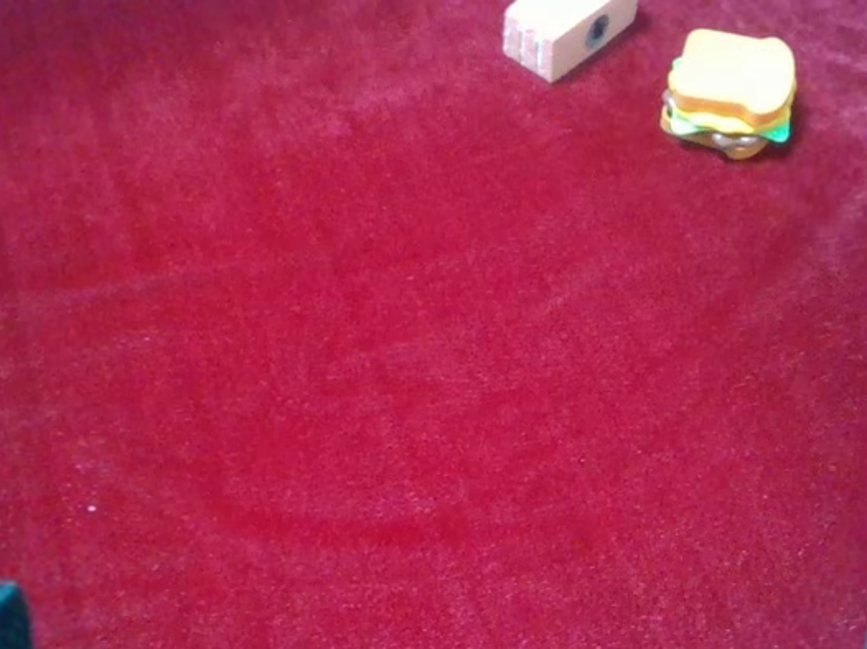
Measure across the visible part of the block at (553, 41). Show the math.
Actual size: about 5.5 cm
Edge pixels: (503, 41), (610, 41)
Size in the image = 610 - 503 = 107 px
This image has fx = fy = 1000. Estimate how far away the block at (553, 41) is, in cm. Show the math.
Distance from the camera = focal length * actual size / size in the image = 1000 * 5.5 / 107 = 51.4 cm
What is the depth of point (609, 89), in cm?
50.3
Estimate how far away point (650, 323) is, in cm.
43.2
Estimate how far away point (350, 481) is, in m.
0.399
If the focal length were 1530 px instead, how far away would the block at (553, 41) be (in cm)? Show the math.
Distance from the camera = focal length * actual size / size in the image = 1530 * 5.5 / 107 = 78.6 cm
